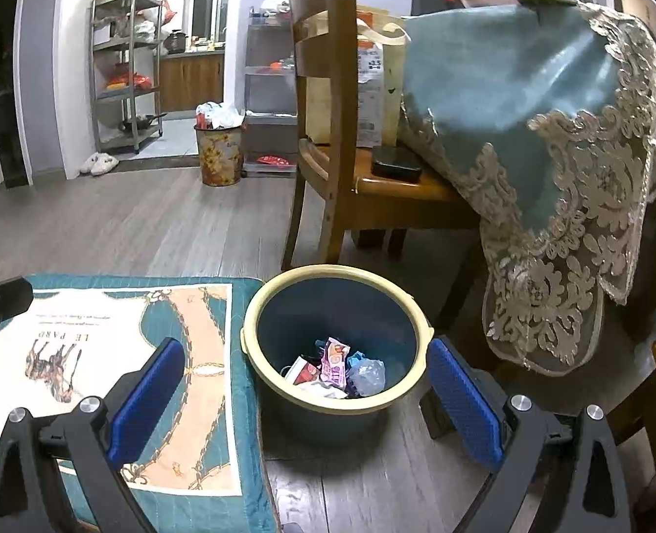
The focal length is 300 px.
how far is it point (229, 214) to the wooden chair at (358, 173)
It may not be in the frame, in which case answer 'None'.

828 mm

